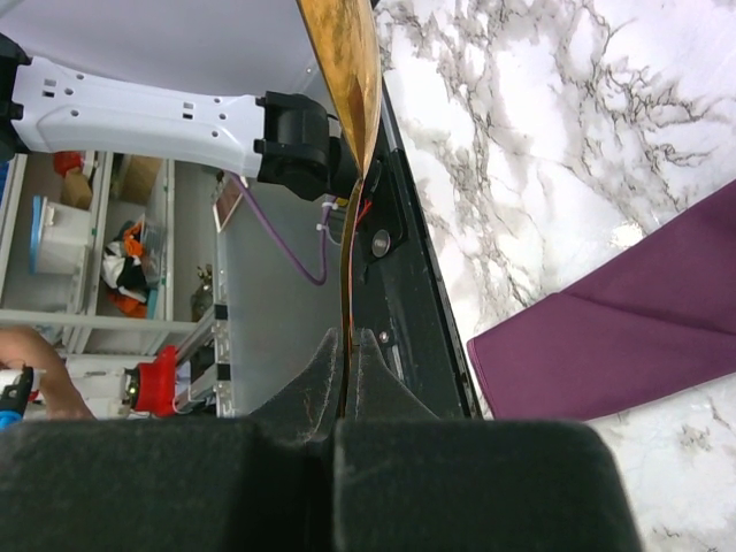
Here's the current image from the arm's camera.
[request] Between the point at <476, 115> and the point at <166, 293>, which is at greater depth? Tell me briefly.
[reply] The point at <166, 293>, it's more distant.
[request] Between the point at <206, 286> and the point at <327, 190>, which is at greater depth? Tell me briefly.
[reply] The point at <206, 286>, it's more distant.
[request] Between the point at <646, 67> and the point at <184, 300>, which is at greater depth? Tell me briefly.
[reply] The point at <184, 300>, it's more distant.
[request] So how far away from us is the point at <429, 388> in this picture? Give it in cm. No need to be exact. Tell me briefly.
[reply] The point at <429, 388> sits about 42 cm away.
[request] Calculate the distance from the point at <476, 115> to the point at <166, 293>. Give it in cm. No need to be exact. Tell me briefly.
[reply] Around 194 cm.
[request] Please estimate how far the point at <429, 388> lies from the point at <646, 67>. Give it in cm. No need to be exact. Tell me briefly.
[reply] roughly 30 cm
